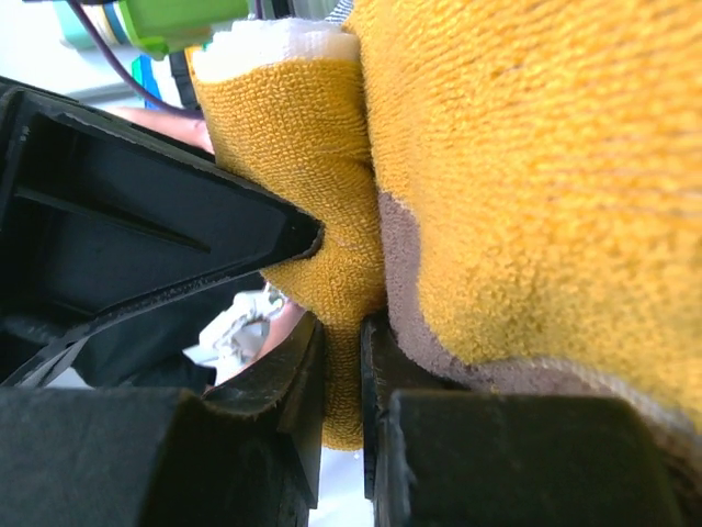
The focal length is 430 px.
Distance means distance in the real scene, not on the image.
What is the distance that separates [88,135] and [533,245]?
0.122 meters

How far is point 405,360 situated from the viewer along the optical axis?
3.71 inches

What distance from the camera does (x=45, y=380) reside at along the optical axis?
15.3 centimetres

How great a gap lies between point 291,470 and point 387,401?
0.069 ft

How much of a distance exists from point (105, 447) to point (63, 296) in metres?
0.121

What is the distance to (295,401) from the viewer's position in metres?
0.077

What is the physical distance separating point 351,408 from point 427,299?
0.184 feet

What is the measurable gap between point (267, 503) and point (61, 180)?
0.359 feet

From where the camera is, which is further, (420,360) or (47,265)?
(47,265)

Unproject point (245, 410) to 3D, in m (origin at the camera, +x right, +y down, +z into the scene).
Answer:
(-0.017, 0.022, 0.063)

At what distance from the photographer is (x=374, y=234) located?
124 mm

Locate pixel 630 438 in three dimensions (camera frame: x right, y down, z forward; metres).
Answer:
(0.020, 0.013, 0.031)

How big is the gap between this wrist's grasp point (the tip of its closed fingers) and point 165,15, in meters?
1.029

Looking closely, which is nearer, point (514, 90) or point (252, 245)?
point (514, 90)

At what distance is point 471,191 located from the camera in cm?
7.1

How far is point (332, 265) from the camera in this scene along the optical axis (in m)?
0.128

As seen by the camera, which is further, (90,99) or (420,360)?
(90,99)

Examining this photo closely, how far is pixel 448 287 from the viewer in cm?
8.0

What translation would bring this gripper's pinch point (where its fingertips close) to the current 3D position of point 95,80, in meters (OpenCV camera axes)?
(-1.447, -1.012, 2.197)

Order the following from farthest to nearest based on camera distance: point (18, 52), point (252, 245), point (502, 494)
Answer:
point (18, 52), point (252, 245), point (502, 494)

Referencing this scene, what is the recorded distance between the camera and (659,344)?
0.150 ft

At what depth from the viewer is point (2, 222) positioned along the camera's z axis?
0.108 meters

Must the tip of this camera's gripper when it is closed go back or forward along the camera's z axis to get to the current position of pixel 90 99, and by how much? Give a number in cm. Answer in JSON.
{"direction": "forward", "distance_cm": 222.8}

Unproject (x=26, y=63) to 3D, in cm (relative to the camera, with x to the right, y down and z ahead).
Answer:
(-174.0, -103.5, 223.1)

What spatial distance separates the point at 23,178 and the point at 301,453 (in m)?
0.099

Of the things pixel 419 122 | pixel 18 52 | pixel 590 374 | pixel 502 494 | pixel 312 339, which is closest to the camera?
pixel 502 494

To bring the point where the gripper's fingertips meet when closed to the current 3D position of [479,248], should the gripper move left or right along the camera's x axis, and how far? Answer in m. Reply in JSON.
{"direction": "right", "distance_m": 0.025}
